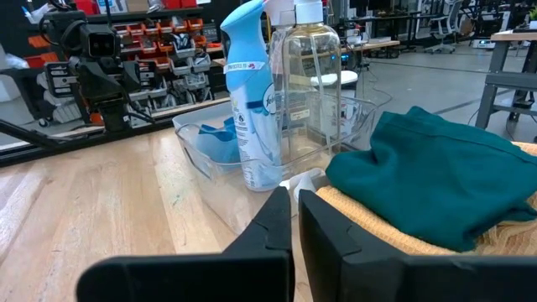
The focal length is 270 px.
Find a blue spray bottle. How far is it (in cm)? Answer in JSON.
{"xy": [247, 70], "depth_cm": 32.1}
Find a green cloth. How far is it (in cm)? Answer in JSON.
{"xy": [442, 177], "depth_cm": 21.7}
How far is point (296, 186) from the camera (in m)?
0.254
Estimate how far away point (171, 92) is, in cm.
226.9
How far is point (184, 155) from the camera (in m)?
0.542
